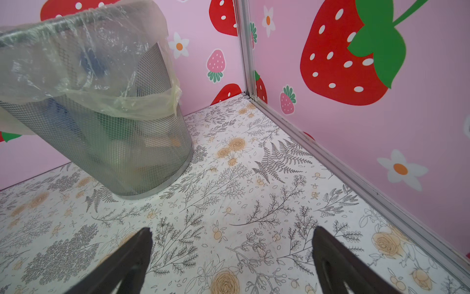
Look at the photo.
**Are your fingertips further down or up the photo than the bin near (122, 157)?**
down

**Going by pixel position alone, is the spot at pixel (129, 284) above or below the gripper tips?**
below

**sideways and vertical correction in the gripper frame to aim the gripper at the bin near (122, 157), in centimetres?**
left 18.7cm, down 5.4cm

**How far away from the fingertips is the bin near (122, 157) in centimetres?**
approximately 26.1cm

